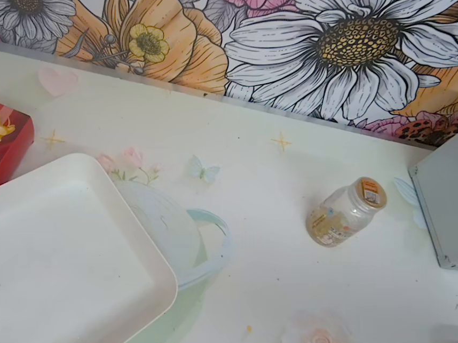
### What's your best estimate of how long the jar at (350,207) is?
It's about 103 mm long.

